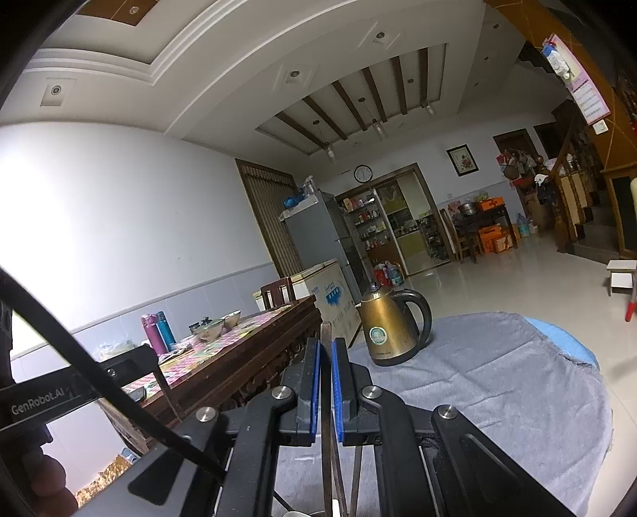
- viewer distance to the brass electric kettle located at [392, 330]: 0.6 metres
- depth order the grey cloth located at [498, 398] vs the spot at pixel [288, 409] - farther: the grey cloth located at [498, 398]
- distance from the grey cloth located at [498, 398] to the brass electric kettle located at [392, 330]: 0.3 metres
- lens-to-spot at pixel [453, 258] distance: 4.2 metres
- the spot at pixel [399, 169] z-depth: 4.2 metres
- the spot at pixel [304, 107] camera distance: 2.5 metres
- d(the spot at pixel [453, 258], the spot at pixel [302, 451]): 4.6 metres
